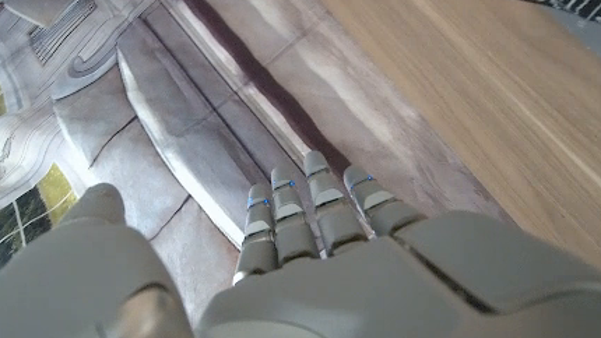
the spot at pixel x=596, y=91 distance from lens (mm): 284
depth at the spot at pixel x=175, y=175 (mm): 514
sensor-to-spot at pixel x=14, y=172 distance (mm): 589
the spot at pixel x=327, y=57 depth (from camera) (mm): 567
